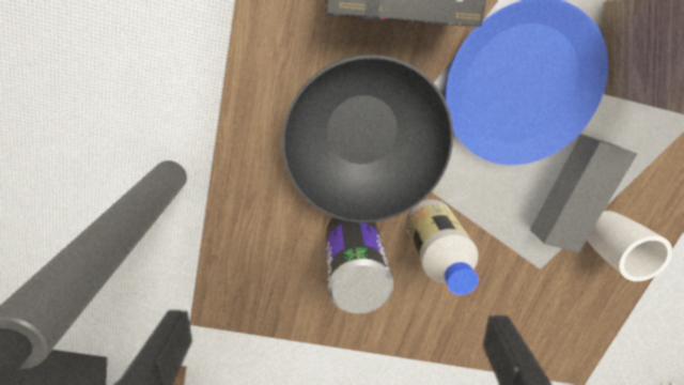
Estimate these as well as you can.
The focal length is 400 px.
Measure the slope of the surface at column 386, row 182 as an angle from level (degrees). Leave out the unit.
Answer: 39
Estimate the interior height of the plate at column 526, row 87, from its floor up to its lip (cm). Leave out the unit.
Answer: 1.2
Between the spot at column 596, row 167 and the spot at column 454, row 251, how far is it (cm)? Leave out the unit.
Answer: 20.2
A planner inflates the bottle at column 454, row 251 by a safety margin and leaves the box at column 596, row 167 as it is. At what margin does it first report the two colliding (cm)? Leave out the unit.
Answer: 10.6
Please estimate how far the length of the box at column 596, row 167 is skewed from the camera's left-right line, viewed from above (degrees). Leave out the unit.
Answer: 73
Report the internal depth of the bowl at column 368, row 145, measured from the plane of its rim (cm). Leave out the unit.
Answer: 5.9
